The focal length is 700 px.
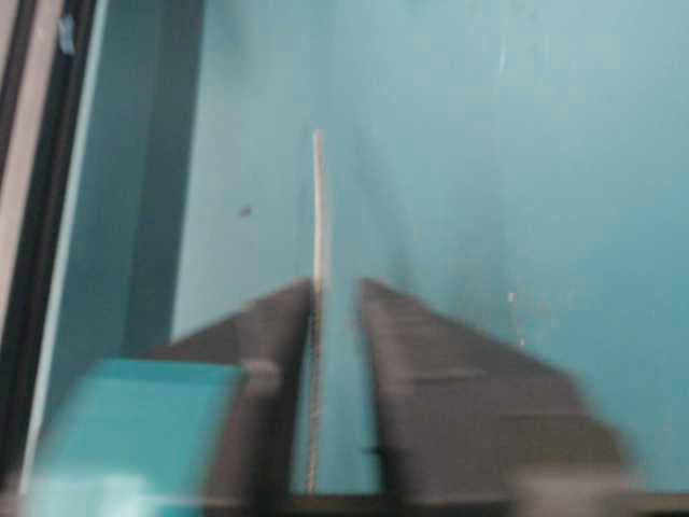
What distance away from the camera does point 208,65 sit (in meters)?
0.219

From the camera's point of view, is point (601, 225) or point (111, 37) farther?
point (111, 37)

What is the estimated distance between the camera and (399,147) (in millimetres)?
209

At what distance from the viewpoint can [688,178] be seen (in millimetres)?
202

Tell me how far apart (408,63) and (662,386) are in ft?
0.390

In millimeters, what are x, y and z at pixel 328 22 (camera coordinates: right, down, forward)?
(-4, -78, 222)

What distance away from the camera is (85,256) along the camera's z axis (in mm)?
203

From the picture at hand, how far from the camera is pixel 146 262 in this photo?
0.662 ft

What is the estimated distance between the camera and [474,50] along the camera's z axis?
0.712 feet

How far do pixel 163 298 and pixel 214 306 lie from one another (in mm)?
15

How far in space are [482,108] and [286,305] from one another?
0.393 feet

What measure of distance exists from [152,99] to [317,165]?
0.184ft

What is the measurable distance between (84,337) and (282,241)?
0.062m

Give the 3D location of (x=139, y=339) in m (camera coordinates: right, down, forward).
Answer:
(-0.056, 0.020, 0.196)

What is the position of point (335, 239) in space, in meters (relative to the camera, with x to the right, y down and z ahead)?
(-0.001, -0.008, 0.202)

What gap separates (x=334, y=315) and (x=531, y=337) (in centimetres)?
5.5

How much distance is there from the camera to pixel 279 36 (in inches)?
8.70

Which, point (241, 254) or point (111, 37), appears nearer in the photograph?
point (241, 254)

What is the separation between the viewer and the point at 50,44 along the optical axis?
180 millimetres

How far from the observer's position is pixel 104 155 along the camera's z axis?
212 millimetres
